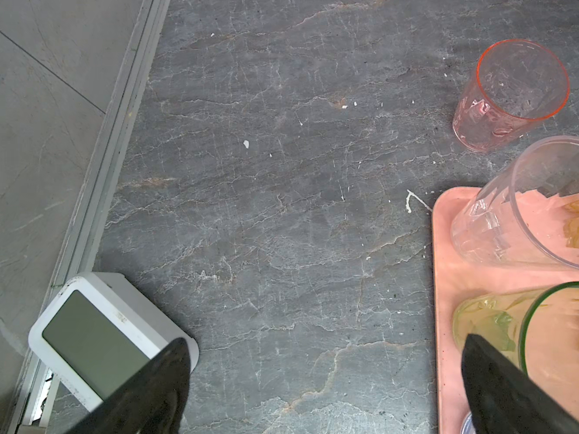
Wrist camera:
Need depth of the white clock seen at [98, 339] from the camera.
11.6 inches
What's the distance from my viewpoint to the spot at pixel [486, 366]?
3.1 inches
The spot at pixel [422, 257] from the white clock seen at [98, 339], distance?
12.4 inches
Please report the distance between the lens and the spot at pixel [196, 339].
12.9 inches
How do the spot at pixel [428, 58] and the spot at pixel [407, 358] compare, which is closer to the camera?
The spot at pixel [407, 358]
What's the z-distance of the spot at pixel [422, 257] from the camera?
12.0 inches
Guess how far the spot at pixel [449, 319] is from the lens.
11.3 inches
